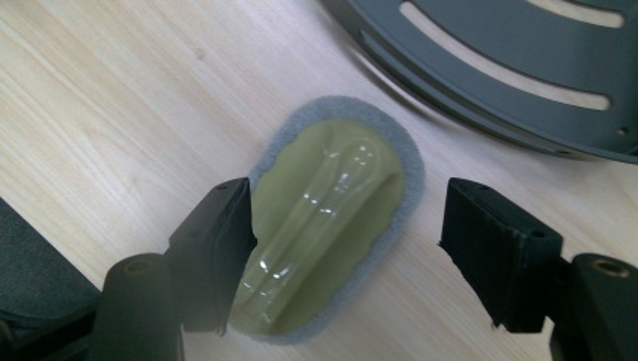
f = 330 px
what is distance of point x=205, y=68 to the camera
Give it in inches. roughly 7.2 in
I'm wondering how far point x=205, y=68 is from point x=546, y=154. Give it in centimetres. roughly 19.2 cm
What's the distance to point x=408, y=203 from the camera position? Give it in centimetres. roughly 16.2 cm
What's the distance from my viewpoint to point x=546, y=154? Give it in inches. roughly 6.8 in
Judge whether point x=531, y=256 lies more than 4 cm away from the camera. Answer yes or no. yes
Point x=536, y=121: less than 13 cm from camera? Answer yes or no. no
